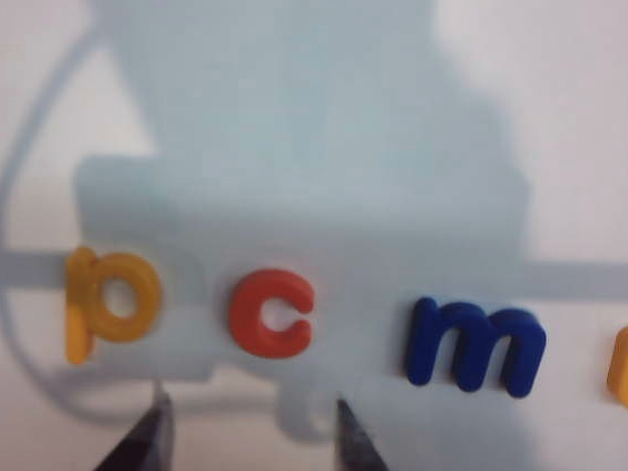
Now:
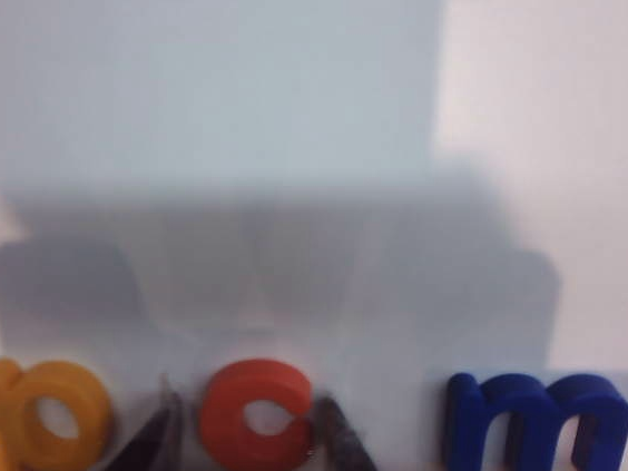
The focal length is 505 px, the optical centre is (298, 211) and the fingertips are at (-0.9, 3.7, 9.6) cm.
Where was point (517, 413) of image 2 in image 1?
[463, 331]
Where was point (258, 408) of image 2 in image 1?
[273, 303]
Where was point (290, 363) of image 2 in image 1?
[300, 274]
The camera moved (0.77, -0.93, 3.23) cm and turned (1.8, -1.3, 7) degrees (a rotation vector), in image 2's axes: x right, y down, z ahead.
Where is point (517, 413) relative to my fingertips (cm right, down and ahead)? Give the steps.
Match in image 1: (463, 331)
Lens distortion: small
Corrected for the turn = (463, 331) rotated by (-1.8, 1.3, -7) degrees = (492, 327)
Parallax in y = 327 - 413 = -86 px
Pixels from centre = 327 - 211 = 116 px
Depth = (focal length · move down - pixels from centre · move ahead) / parallax = (505 · (-0.93) - 116 · 3.23) / (-86) = (-469.65 - 374.68) / (-86) = -844.33 / (-86) = 9.8 cm
Right of the camera = (x - centre x) · depth / focal length = (517 - 298) · 9.8 / 505 = 4.2 cm
Down from the camera = (y - centre y) · depth / focal length = (413 - 211) · 9.8 / 505 = 3.9 cm
Offset = (right, down, depth) - fingertips = (4.2, 3.9, 9.8) - (-0.9, 3.7, 9.6) = (5.1, 0.2, 0.2) cm
If I closed now, would that point be between the fingertips? no
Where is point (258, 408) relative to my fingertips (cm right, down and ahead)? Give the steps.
Match in image 1: (273, 303)
Lens distortion: small
Corrected for the turn = (273, 303) rotated by (-1.8, 1.3, -7) degrees = (297, 321)
Parallax in y = 321 - 408 = -87 px
Pixels from centre = 321 - 211 = 110 px
Depth = (focal length · move down - pixels from centre · move ahead) / parallax = (505 · (-0.93) - 110 · 3.23) / (-87) = (-469.65 - 355.3) / (-87) = -824.95 / (-87) = 9.5 cm
Right of the camera = (x - centre x) · depth / focal length = (258 - 298) · 9.5 / 505 = -0.8 cm
Down from the camera = (y - centre y) · depth / focal length = (408 - 211) · 9.5 / 505 = 3.7 cm
Offset = (right, down, depth) - fingertips = (-0.8, 3.7, 9.5) - (-0.9, 3.7, 9.6) = (0.1, 0.0, -0.1) cm
If I closed now, would that point be between the fingertips? yes
